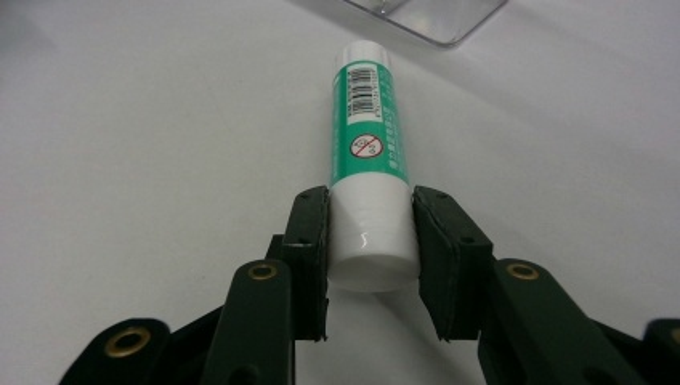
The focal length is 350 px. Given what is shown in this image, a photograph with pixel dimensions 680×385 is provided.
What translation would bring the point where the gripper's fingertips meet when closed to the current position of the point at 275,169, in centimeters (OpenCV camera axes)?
(-3.6, -1.8, 3.4)

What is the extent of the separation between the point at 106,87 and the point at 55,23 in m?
0.086

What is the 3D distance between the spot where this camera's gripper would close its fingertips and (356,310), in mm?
30

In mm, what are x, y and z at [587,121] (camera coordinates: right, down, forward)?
(103, -30, 143)

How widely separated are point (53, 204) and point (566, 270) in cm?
20.1

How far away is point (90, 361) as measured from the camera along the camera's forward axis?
5.3 cm

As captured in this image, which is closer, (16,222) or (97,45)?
(16,222)

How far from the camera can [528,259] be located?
0.384 feet

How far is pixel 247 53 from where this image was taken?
0.187m

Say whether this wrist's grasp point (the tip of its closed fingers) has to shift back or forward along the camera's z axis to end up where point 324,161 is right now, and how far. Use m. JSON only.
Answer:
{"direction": "forward", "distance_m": 0.034}

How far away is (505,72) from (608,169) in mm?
61

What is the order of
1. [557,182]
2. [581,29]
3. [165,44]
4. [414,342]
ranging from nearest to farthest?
[414,342] → [557,182] → [581,29] → [165,44]

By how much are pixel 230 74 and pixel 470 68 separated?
12.0 cm

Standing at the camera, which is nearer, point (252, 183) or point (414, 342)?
point (414, 342)

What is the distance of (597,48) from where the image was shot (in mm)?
164

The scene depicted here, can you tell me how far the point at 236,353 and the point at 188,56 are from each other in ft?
0.604

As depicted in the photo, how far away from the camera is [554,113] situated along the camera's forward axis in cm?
14.7

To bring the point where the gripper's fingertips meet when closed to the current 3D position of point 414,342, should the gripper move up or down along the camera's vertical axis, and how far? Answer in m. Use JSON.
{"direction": "down", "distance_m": 0.038}

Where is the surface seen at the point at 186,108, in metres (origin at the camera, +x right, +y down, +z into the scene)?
(-0.074, -0.042, 0.170)

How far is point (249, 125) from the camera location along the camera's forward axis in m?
0.160

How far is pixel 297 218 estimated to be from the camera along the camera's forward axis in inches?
3.26

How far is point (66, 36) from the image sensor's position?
21.3 centimetres

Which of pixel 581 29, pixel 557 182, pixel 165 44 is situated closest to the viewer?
pixel 557 182

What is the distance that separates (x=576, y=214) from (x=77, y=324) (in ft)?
0.591

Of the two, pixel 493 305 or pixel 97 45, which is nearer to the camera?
pixel 493 305

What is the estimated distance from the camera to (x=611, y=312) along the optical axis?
0.350 ft

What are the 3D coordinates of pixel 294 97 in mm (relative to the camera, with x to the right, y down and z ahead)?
(-21, -46, 166)
